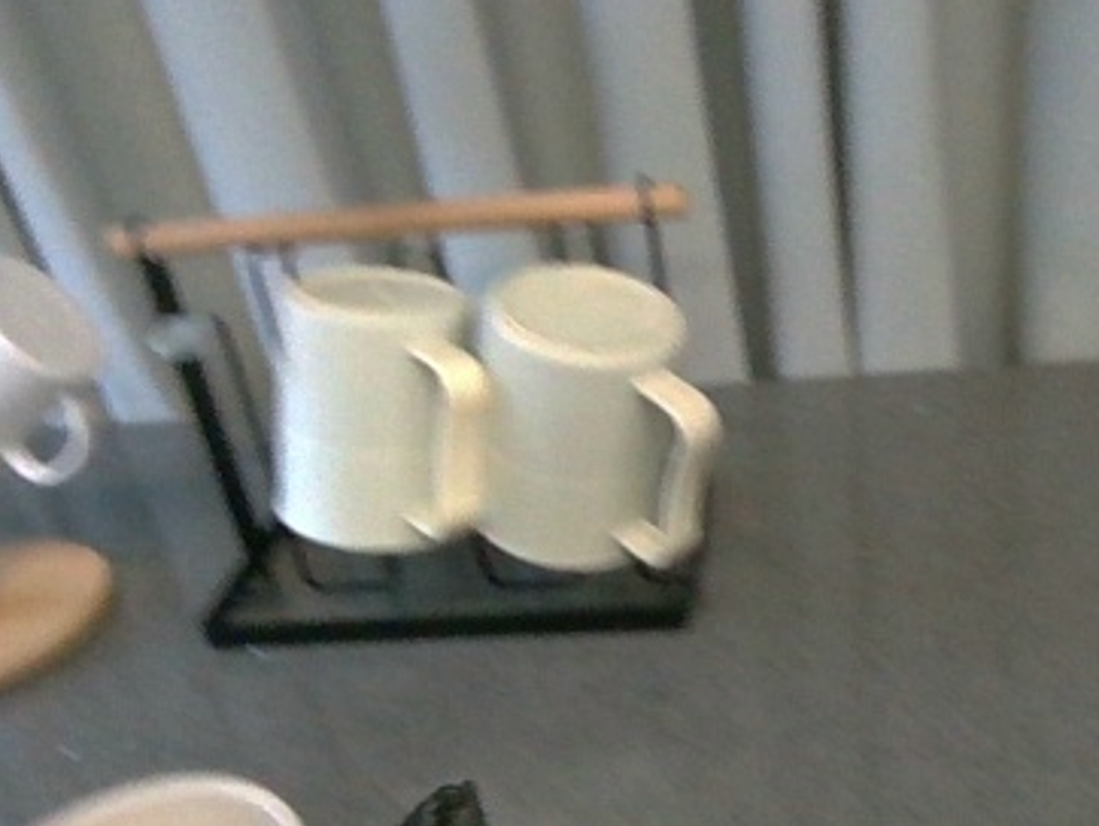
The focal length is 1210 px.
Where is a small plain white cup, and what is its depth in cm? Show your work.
Pixel: (377, 393)
Opposite edges: (378, 551), (385, 269)
Span in pixels = √((385 - 378)² + (551 - 269)²) = 282 px
Physical span ≈ 11.6 cm
Distance = focal length · physical span / span in pixels = 1210 · 11.6 / 282 = 49.8 cm
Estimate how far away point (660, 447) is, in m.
0.47
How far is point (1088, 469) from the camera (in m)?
0.61
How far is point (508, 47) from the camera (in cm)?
65.8
